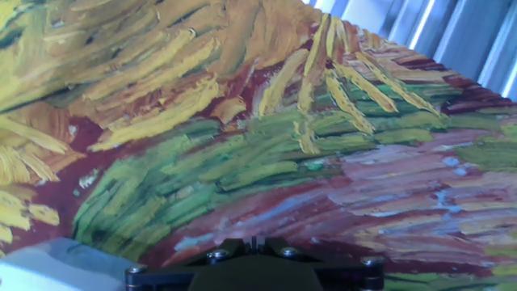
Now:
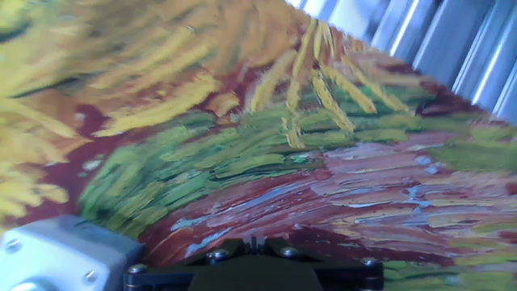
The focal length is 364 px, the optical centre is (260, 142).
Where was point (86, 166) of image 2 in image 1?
[80, 184]
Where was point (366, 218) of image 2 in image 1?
[391, 228]
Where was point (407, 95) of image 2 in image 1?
[430, 92]
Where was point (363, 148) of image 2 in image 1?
[385, 150]
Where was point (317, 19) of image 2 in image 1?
[329, 15]
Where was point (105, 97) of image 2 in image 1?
[101, 108]
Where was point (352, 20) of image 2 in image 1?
[367, 15]
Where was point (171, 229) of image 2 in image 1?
[175, 248]
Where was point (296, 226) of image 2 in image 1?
[313, 240]
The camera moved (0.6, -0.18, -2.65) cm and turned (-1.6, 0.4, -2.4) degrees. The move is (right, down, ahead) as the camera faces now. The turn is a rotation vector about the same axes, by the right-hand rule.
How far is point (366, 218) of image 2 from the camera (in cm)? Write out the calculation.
In image 1: (391, 228)
Lens distortion: small
Corrected for the turn = (391, 228) rotated by (1.6, -0.4, 2.4) degrees = (384, 222)
Shift in x = 384 - 366 = 18 px
Pixels from centre = 384 - 260 = 124 px
Depth = (focal length × move right - pixels from centre × move ahead) / shift = (364 × 0.6 - 124 × (-2.65)) / 18 = (218.4 - (-328.6)) / 18 = 547 / 18 = 30.4 cm
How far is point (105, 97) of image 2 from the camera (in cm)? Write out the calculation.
In image 1: (101, 108)
Lens distortion: small
Corrected for the turn = (101, 108) rotated by (1.6, -0.4, 2.4) degrees = (99, 91)
Shift in x = 99 - 105 = -6 px, too small to triangulate
Estimated depth ≈ 29.9 cm
